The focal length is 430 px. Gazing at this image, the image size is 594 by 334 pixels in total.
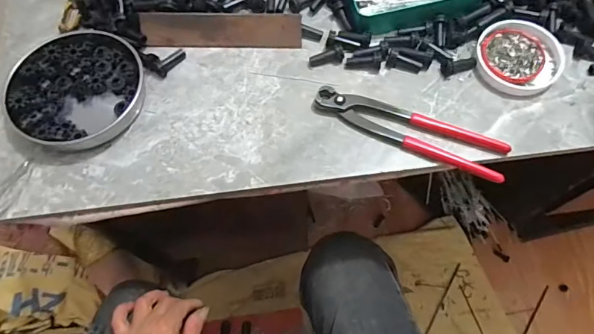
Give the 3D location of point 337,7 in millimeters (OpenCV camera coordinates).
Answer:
(47, -185, 498)

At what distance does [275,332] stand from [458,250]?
546 millimetres

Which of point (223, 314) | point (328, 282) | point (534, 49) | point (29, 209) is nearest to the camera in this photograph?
point (29, 209)

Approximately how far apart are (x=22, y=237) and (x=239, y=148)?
0.295m

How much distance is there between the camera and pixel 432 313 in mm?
1130

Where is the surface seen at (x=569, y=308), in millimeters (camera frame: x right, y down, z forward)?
(729, 377, 1145)

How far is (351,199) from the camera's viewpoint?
1.245 meters

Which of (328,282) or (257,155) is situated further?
(328,282)

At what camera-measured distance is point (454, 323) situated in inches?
44.09

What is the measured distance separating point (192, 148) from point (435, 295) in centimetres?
92.3

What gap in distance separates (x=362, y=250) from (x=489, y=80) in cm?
25.9

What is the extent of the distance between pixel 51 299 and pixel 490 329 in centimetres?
108.0

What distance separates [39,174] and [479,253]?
1.089 metres

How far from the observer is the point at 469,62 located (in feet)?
1.553

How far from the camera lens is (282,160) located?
0.434 m

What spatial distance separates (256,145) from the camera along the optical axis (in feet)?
1.456

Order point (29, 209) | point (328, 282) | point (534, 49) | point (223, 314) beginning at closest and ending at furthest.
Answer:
point (29, 209) < point (534, 49) < point (328, 282) < point (223, 314)

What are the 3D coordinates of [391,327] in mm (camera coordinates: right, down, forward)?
(116, 197, 527)

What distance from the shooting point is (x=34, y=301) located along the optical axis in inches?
38.49

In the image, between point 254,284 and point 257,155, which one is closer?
point 257,155

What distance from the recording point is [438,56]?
474 millimetres

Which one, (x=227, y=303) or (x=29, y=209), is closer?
(x=29, y=209)

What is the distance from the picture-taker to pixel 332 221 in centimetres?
124.6
